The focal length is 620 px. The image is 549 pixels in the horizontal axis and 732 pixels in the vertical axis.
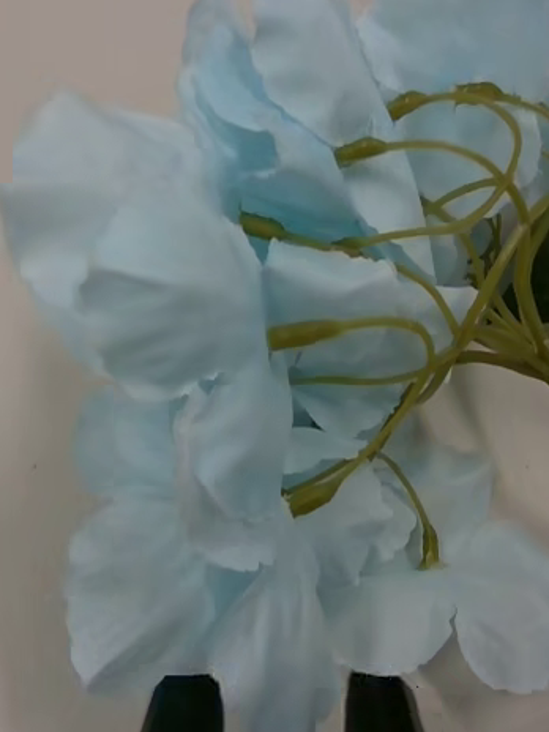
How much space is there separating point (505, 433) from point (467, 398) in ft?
0.044

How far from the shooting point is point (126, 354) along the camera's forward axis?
77 millimetres

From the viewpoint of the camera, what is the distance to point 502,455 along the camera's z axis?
0.527 ft

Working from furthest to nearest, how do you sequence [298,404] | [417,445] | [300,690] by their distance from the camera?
1. [417,445]
2. [298,404]
3. [300,690]

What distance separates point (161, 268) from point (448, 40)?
8.8 cm

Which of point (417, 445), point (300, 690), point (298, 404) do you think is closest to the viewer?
point (300, 690)

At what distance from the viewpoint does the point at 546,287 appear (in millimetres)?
143

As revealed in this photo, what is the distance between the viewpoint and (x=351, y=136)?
0.343ft

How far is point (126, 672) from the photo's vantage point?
0.322ft

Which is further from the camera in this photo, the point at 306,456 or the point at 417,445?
the point at 417,445

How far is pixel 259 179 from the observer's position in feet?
0.311

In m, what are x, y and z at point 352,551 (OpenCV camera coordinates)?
(0.016, 0.038, 0.124)

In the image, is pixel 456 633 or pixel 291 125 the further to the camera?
pixel 456 633

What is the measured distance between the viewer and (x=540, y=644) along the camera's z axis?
13.6cm

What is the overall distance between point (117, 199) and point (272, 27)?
42 mm

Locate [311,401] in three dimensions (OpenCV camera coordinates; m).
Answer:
(0.007, 0.007, 0.117)

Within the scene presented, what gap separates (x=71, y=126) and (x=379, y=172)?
5.2 centimetres

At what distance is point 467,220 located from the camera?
0.356 ft

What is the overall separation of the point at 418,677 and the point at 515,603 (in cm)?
2.8

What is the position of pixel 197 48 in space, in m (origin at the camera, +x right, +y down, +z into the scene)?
(-0.012, -0.052, 0.101)

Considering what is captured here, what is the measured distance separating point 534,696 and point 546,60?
0.133 metres

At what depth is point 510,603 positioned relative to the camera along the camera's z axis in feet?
0.461

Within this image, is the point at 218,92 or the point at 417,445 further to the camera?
the point at 417,445
